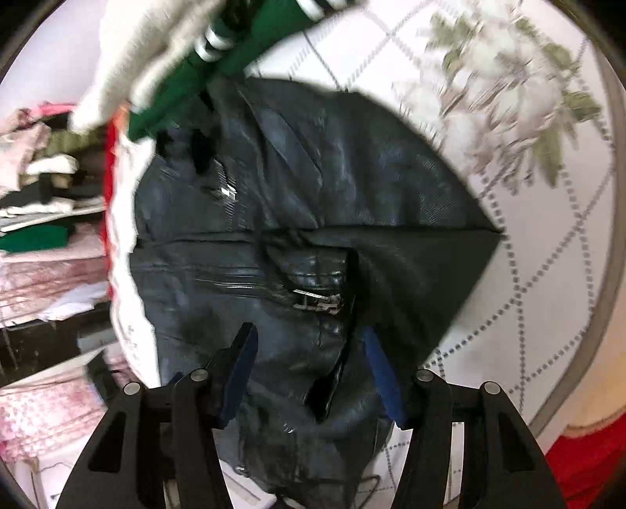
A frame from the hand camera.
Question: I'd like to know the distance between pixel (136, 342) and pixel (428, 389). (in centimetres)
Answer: ~76.4 cm.

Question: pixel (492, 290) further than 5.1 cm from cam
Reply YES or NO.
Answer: YES.

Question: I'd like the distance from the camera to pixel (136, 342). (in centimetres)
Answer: ~54.1 cm.

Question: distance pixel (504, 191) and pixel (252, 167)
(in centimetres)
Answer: ~17.6 cm.

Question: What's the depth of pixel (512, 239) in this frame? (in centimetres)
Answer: ~9.6 cm.

